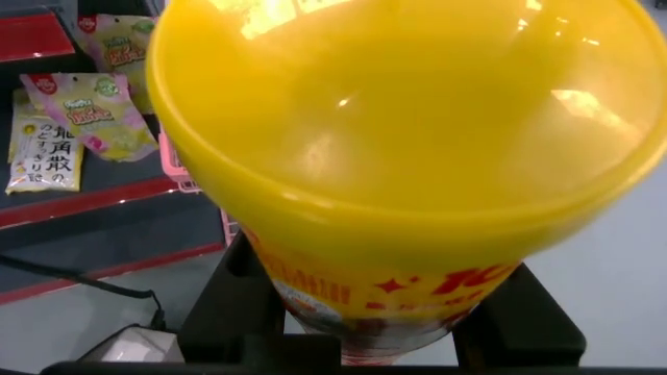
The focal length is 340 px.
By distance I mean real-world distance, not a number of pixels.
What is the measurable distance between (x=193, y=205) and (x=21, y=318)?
1.977 ft

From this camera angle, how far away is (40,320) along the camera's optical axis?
105.0 cm

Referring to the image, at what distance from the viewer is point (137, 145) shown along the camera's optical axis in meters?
0.714

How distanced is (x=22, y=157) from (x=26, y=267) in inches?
20.29

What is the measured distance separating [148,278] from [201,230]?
0.240 m

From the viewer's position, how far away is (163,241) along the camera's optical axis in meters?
1.078

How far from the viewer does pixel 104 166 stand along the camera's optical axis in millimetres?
734

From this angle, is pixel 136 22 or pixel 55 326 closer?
pixel 136 22

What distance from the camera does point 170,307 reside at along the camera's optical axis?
110.8 cm

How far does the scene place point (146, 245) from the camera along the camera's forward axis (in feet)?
3.510

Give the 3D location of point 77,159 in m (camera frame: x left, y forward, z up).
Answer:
(0.534, 0.717, 0.059)

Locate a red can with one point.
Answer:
(406,135)

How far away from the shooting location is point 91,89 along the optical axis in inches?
23.73

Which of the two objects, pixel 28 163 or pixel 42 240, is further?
pixel 42 240

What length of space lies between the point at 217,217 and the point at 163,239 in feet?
0.581

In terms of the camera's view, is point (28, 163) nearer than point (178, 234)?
Yes

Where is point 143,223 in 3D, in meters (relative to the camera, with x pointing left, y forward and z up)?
(0.600, 1.088, -0.113)

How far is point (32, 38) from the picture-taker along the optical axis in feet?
1.207
